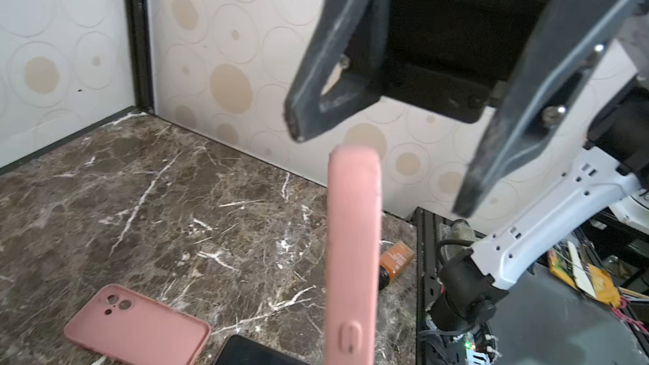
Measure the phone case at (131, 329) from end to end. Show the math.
Actual span ≈ 15.2 cm
Endpoints: (82, 308), (197, 357)
Span in pixels = √((197 − 82)² + (357 − 308)²) = 125 px
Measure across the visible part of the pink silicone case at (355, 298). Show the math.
Actual span ≈ 1.0 cm
Endpoints: (326, 298), (376, 299)
Span in pixels = √((376 − 326)² + (299 − 298)²) = 50 px
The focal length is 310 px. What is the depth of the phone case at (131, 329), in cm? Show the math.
Distance = focal length × actual span / span in pixels = 310 × 15.2 / 125 = 37.7 cm
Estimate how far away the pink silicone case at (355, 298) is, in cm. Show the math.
Distance = focal length × actual span / span in pixels = 310 × 1.0 / 50 = 6.2 cm
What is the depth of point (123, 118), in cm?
66.6
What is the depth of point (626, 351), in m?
0.646
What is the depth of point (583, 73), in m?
0.109
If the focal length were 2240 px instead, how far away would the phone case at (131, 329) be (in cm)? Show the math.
Distance = focal length × actual span / span in pixels = 2240 × 15.2 / 125 = 272.4 cm
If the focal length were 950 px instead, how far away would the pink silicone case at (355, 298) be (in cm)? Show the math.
Distance = focal length × actual span / span in pixels = 950 × 1.0 / 50 = 19.0 cm
